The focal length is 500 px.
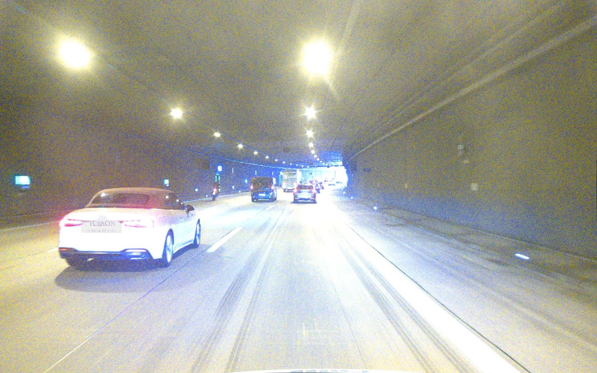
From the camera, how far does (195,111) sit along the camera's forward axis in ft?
83.1

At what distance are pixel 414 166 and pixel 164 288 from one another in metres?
17.6

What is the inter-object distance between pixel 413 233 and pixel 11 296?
11.8 meters

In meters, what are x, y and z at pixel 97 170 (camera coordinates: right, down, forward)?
(-10.99, -0.66, 26.77)

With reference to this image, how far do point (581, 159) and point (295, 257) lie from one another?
5.85 m

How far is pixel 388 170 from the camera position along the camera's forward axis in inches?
1211

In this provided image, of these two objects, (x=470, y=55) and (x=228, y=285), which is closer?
(x=228, y=285)

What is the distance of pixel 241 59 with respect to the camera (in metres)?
15.3

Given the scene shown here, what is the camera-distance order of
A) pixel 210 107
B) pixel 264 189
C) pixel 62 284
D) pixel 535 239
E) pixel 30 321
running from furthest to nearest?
pixel 264 189, pixel 210 107, pixel 535 239, pixel 62 284, pixel 30 321

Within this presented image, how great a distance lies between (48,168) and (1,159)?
3.27m

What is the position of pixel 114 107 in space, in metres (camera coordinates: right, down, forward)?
(-8.75, -3.38, 23.28)

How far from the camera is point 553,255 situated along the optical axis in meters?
9.93

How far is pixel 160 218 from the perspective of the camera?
339 inches

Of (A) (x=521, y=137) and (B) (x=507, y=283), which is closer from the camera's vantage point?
(B) (x=507, y=283)

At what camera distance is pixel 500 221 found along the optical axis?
44.1 feet

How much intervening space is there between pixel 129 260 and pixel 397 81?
14.2 meters

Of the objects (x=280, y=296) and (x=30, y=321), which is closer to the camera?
(x=30, y=321)

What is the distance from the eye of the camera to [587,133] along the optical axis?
9.33m

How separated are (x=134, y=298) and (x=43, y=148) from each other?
666 inches

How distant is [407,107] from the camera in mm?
22253

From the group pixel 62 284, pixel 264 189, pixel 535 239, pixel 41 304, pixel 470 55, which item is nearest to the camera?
pixel 41 304

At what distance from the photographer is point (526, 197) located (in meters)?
11.8

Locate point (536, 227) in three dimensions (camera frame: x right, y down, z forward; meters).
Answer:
(5.31, 0.96, 11.43)
